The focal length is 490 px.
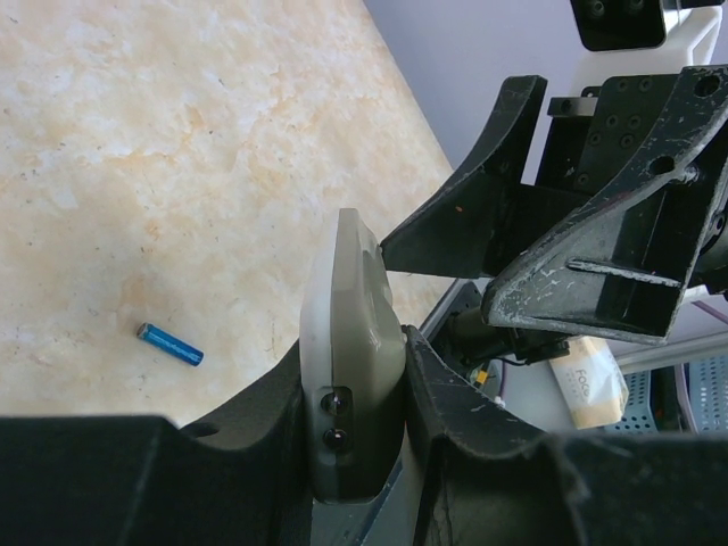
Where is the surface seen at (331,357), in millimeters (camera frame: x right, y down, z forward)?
(-7, 17, 99)

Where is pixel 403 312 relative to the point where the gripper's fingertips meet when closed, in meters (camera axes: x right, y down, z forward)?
(0.042, 0.022, 0.374)

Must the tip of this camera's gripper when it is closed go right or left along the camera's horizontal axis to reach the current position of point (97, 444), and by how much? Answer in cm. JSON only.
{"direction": "left", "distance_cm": 1.7}

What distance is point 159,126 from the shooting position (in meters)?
0.36

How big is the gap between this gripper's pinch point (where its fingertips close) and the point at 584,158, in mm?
140

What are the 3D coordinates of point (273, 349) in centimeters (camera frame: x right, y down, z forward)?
(-6.9, 5.8, 37.4)

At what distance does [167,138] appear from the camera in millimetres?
364

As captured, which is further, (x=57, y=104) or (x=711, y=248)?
(x=57, y=104)

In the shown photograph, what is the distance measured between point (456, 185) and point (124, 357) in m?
0.21

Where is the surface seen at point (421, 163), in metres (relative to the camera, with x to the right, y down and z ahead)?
(0.080, -0.152, 0.683)

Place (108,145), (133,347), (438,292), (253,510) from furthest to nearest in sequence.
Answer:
(438,292)
(108,145)
(133,347)
(253,510)

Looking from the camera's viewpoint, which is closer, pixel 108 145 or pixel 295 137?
pixel 108 145

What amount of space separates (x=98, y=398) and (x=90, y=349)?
1.09 inches

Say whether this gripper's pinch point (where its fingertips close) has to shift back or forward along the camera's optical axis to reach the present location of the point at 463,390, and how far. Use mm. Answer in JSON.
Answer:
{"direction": "back", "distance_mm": 54}

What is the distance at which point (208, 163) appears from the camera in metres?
0.39

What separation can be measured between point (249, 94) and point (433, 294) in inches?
11.79

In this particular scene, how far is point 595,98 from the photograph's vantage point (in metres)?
0.22

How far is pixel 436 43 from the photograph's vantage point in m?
0.74

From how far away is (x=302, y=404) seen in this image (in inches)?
3.75

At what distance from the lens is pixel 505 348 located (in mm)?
529

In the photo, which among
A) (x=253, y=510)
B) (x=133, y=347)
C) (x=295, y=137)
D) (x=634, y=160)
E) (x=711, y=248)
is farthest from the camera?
(x=295, y=137)

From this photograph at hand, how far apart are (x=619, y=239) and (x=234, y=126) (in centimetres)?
33.9

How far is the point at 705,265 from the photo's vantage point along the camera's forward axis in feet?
0.85

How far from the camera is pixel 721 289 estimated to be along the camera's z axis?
29.5cm

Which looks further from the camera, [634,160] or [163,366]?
[163,366]

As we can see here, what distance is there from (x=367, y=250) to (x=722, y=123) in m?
0.14

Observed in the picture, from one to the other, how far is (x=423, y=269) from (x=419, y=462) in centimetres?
13.1
